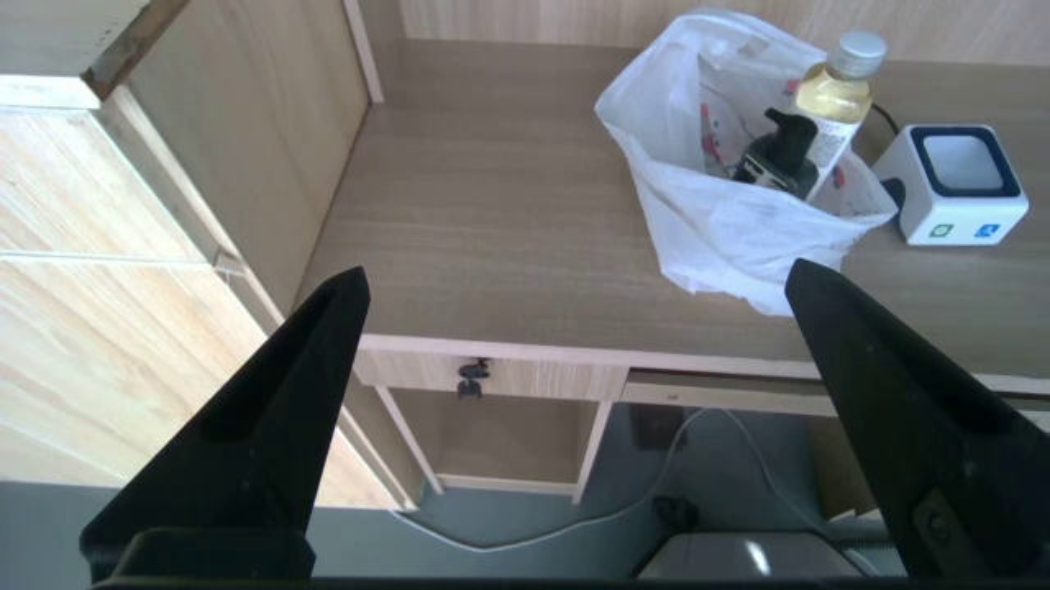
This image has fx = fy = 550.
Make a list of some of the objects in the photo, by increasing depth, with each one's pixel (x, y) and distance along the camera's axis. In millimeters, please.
- wooden cabinet: [171, 169], 326 mm
- clear bottle: [835, 94], 442 mm
- black pump bottle: [776, 161], 453 mm
- white plastic bag: [684, 112], 585 mm
- wooden cabinet: [499, 443], 1016 mm

